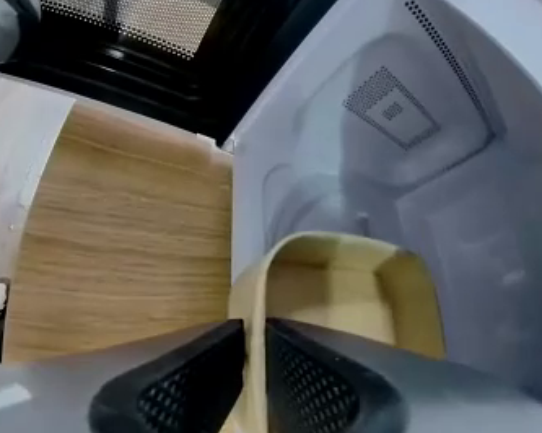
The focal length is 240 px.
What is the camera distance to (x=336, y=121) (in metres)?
0.235

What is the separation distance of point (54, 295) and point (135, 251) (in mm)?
67

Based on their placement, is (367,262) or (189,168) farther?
(189,168)

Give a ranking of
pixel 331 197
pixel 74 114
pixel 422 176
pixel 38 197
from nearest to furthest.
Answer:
pixel 38 197, pixel 74 114, pixel 331 197, pixel 422 176

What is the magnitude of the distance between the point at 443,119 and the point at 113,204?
34.4 cm

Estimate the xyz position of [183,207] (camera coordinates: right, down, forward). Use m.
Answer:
(-0.078, -0.007, 0.209)

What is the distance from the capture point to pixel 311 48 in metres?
0.148

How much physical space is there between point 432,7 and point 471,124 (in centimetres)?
17.2

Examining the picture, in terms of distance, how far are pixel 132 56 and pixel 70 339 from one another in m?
0.216

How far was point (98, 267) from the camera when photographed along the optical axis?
0.504 ft

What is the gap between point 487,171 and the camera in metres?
0.258

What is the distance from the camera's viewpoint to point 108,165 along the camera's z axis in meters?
0.180

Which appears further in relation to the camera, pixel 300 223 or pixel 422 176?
pixel 422 176

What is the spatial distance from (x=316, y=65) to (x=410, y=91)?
0.381 ft

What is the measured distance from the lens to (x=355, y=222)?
269 millimetres

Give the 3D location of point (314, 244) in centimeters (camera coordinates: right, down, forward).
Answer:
(2.5, 1.7, 14.1)

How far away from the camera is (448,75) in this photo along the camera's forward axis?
0.165 metres

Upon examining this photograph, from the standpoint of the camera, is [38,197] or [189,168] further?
[189,168]

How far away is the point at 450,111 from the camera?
22.0cm

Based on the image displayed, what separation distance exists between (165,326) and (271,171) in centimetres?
15.6

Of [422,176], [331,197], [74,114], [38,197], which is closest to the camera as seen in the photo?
[38,197]

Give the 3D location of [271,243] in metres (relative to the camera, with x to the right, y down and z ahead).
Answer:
(0.000, 0.021, 0.189)

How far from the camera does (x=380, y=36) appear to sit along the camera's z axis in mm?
134
